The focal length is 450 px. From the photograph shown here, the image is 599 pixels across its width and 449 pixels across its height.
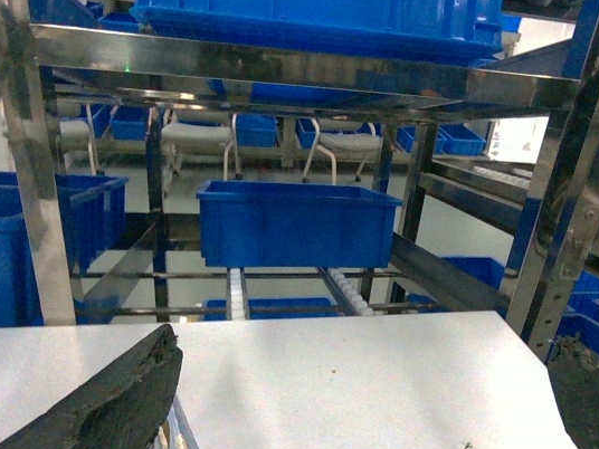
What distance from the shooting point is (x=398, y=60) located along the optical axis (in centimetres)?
50.4

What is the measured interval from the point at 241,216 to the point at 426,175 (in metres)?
0.563

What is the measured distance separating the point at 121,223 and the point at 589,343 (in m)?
1.315

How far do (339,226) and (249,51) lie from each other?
0.626 m

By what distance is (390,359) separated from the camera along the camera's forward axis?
1.838 ft

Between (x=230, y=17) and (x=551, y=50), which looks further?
(x=551, y=50)

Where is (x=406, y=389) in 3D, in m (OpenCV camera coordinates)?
(0.125, 0.193, 0.510)

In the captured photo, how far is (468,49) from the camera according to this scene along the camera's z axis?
0.524m

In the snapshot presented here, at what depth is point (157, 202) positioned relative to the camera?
127.7cm

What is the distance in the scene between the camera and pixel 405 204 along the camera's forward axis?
1338mm

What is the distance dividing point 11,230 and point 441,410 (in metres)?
0.589

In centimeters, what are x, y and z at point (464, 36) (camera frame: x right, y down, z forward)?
(19.2, -21.9, 51.5)

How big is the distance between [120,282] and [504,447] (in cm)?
73.8

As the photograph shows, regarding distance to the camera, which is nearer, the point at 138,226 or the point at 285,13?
the point at 285,13

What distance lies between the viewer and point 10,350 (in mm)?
533

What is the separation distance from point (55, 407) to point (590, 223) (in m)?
0.770

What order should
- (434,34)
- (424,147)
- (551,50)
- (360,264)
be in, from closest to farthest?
(434,34) < (551,50) < (360,264) < (424,147)

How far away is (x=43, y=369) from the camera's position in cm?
51.1

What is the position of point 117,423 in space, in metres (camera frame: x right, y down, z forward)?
(-0.030, 0.033, 0.075)

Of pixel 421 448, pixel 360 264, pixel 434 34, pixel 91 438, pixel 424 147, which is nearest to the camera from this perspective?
pixel 91 438

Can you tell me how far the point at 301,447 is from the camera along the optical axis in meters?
0.427

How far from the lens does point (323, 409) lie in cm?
47.4

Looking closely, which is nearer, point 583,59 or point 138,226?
point 583,59
